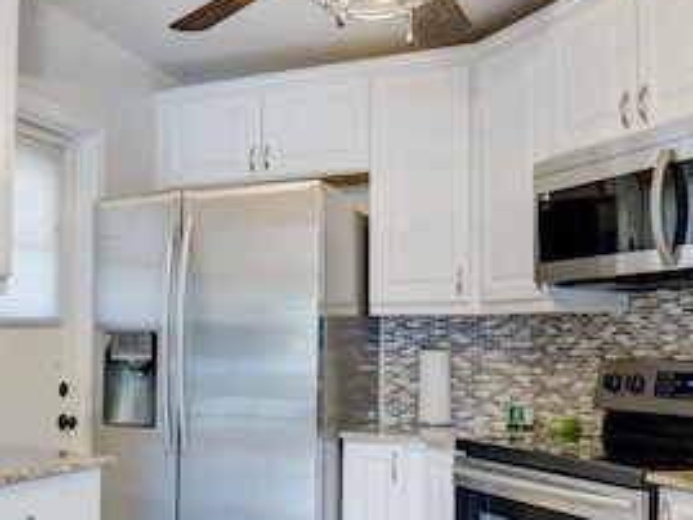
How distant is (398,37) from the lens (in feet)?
11.5

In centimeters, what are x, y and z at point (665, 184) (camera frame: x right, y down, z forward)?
(84, -19, 258)

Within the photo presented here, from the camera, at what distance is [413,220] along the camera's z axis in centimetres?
335

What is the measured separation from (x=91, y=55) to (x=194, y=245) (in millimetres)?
883

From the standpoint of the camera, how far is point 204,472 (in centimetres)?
299

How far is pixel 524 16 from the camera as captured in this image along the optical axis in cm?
337

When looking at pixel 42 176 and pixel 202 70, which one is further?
pixel 202 70

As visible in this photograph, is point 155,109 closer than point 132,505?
No

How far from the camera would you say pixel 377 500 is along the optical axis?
10.1 feet

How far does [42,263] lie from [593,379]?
2060mm

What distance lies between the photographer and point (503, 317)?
3475 millimetres

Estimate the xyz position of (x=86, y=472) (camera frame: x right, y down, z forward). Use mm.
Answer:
(-672, 552, 2074)

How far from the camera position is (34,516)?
1871 millimetres

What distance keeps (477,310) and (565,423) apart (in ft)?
1.62

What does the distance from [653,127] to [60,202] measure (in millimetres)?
2035

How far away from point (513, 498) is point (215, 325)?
1.15 meters

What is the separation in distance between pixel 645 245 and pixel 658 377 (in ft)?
1.50

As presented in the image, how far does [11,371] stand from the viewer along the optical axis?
285cm

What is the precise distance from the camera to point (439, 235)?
331cm

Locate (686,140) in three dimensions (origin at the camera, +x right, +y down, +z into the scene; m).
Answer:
(0.88, -0.31, 2.56)

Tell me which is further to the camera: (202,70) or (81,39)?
(202,70)
